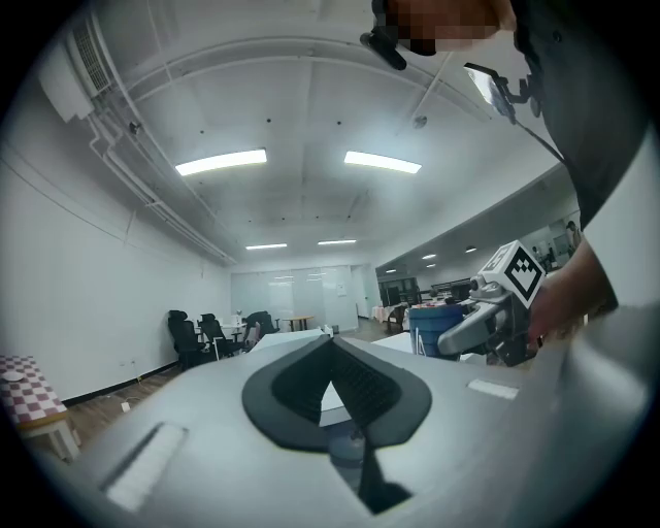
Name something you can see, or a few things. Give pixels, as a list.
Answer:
- cup (432, 325)

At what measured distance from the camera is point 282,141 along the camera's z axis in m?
2.282

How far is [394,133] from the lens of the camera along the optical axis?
2.251 meters

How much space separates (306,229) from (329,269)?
1762 millimetres

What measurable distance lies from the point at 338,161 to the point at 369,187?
1264 mm

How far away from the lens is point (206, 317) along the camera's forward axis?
2.657m

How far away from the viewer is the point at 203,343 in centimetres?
241.8

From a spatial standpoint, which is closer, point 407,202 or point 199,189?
point 199,189

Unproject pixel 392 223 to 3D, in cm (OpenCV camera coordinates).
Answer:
(214.0, -132.3, 505.0)

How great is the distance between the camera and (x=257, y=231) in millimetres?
5406

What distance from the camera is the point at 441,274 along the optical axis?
19.817 ft

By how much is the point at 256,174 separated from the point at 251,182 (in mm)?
282

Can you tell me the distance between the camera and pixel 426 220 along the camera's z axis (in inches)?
139.95

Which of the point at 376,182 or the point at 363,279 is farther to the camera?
the point at 363,279

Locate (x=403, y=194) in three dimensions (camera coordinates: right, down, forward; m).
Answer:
(2.145, -1.964, 4.079)

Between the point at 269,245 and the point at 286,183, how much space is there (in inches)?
78.90

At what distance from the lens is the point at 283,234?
18.522ft

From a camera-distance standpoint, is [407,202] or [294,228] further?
[294,228]
